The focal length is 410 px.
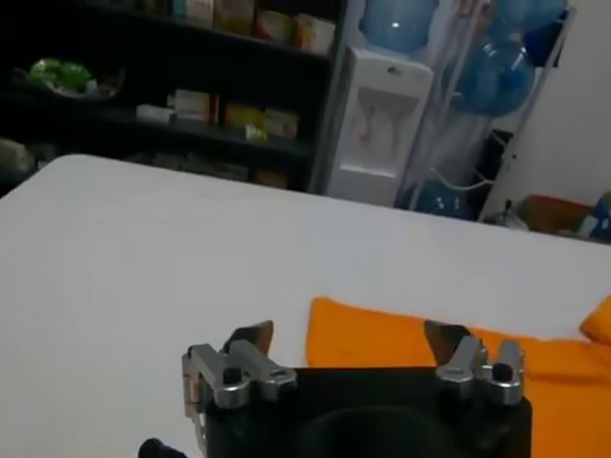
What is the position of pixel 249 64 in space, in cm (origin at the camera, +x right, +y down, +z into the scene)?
(-23.8, -70.7, 177.9)

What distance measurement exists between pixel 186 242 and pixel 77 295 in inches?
4.83

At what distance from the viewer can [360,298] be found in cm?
43.2

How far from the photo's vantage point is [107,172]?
0.561 m

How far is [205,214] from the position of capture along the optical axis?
20.37 inches

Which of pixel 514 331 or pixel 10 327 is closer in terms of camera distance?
pixel 10 327

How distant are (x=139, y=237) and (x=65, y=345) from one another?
155 mm

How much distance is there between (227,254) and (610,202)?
2.347 m

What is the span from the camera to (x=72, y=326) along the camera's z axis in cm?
34.1

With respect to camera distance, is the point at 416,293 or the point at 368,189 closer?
the point at 416,293

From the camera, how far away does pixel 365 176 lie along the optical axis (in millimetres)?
1659

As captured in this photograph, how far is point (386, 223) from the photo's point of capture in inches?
22.92

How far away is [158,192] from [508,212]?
1.879 m

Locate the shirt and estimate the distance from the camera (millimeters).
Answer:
[605, 362], 405 millimeters

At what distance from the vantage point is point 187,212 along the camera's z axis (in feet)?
1.691

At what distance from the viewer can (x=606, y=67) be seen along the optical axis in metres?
1.791

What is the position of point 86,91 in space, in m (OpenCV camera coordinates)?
(-0.805, -0.506, 1.562)

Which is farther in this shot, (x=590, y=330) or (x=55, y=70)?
(x=55, y=70)
